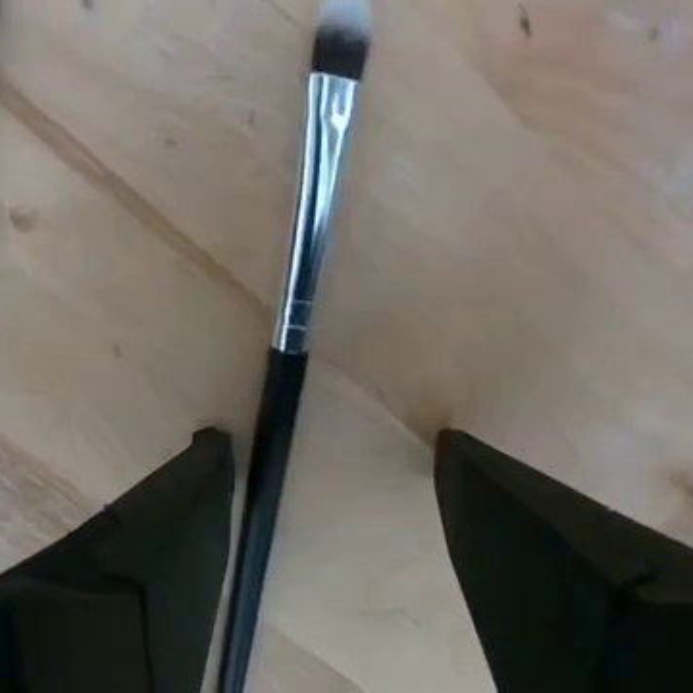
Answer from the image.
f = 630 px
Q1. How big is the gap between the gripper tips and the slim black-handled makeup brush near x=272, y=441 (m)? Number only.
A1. 0.016

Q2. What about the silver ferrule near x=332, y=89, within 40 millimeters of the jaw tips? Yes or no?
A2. no

